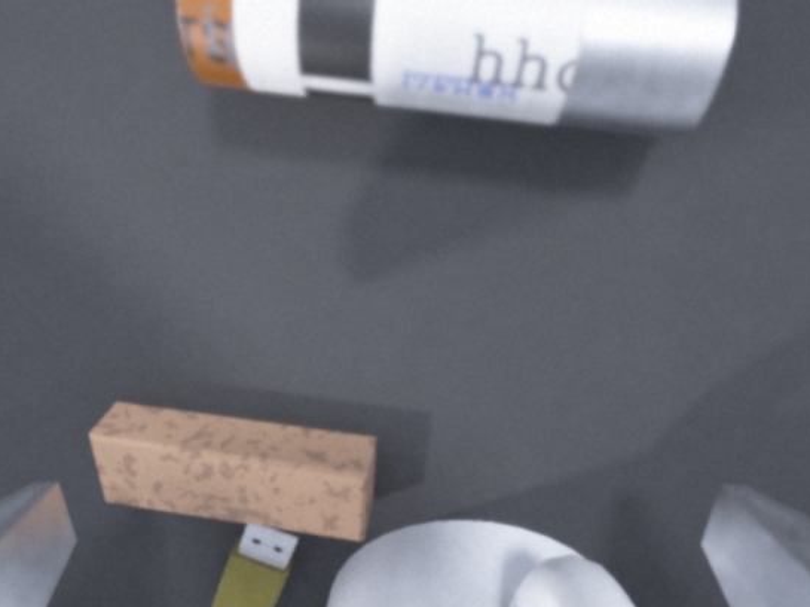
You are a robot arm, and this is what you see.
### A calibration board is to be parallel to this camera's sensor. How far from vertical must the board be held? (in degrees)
About 63°.

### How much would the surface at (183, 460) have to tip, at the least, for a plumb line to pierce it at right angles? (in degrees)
About 1°.

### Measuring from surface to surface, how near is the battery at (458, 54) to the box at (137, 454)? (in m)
About 0.066 meters.

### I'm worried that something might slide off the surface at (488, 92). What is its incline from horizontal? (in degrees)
About 36°.

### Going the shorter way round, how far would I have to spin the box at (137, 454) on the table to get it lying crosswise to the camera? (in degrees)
About 4°.

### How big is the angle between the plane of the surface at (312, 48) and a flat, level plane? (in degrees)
About 15°.

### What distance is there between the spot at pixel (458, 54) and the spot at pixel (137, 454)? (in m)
About 0.095 meters.

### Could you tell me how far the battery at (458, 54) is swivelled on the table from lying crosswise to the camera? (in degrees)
About 6°.

